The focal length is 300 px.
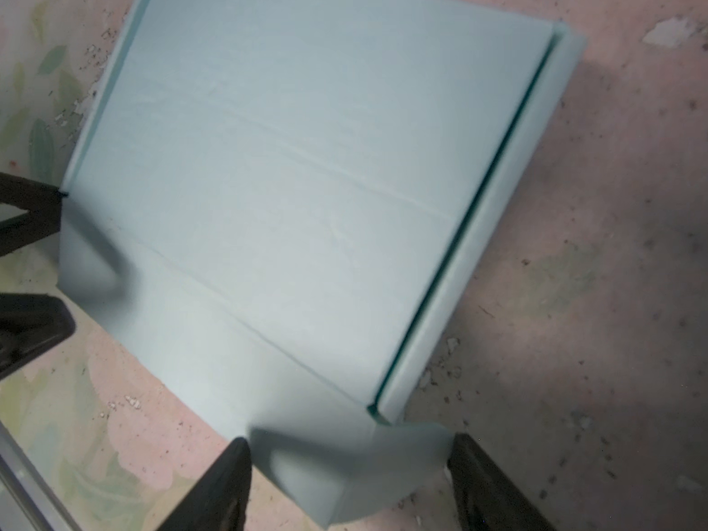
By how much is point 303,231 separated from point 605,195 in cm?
10.4

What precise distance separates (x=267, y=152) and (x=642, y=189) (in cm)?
12.5

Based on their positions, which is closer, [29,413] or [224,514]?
[224,514]

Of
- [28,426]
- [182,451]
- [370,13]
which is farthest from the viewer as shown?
[28,426]

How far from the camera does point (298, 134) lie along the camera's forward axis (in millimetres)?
94

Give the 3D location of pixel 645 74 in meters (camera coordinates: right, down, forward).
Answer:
(0.100, -0.062, 0.110)

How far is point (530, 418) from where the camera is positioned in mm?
107

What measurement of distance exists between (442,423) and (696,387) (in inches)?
3.07

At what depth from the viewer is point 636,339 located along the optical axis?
0.10 meters

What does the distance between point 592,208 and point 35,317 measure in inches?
7.04

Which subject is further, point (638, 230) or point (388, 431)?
point (638, 230)

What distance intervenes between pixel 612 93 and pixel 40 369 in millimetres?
306

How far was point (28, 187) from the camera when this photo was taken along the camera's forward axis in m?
0.12

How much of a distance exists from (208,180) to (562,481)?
152mm

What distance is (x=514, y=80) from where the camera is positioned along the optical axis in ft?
0.26

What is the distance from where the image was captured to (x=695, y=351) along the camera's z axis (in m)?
0.10

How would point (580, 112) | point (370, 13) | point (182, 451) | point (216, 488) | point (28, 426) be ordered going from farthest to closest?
point (28, 426) > point (182, 451) > point (580, 112) > point (370, 13) > point (216, 488)

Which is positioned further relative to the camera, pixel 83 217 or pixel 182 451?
pixel 182 451

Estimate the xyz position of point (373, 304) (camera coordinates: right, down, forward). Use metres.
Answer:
(0.005, 0.010, 0.082)

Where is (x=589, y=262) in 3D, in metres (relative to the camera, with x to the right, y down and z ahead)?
(0.081, -0.001, 0.108)

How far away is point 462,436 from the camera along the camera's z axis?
9.1 cm

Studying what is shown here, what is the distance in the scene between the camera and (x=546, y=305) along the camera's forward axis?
0.11 m

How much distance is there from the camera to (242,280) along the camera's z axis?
9.4 cm
